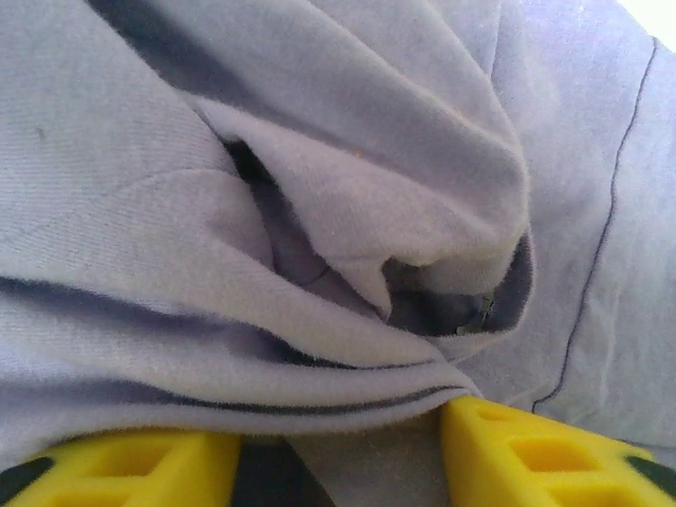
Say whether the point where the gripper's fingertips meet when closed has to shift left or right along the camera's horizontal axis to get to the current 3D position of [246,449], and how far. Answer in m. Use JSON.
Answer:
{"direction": "left", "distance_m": 0.021}

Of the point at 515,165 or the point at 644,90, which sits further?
the point at 644,90

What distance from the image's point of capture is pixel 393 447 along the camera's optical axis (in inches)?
3.64

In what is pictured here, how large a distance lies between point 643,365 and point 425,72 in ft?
0.395

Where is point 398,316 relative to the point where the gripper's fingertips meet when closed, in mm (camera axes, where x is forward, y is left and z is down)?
(6, -14, -21)

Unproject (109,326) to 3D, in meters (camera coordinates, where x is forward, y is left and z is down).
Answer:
(0.062, 0.035, 0.010)

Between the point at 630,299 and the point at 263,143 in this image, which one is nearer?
the point at 263,143

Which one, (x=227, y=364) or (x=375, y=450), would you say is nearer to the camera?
(x=227, y=364)

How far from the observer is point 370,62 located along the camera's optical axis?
0.072 metres

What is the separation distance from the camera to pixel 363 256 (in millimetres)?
71

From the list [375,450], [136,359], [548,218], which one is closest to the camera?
[136,359]

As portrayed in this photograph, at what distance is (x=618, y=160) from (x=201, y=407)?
13.2cm

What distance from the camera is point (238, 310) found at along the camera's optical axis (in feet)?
0.211

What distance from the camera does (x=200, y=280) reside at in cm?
6.1

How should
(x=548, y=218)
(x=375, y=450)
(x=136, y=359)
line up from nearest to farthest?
1. (x=136, y=359)
2. (x=375, y=450)
3. (x=548, y=218)

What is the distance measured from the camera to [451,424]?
0.085 meters

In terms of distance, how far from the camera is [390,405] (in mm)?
79

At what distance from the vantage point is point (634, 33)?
0.127 m

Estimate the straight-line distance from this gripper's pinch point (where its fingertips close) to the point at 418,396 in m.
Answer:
0.020

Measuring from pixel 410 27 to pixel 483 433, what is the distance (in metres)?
0.078

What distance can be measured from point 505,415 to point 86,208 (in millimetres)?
79

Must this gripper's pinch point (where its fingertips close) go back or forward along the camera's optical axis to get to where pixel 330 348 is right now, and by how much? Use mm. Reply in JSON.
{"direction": "back", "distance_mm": 22}

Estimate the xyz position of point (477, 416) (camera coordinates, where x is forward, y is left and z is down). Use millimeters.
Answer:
(78, -26, 30)

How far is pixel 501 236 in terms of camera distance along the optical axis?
0.253ft

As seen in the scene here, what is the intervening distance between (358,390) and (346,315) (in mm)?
13

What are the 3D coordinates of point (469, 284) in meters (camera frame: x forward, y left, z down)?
(0.089, -0.028, 0.006)

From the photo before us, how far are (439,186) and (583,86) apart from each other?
0.081 m
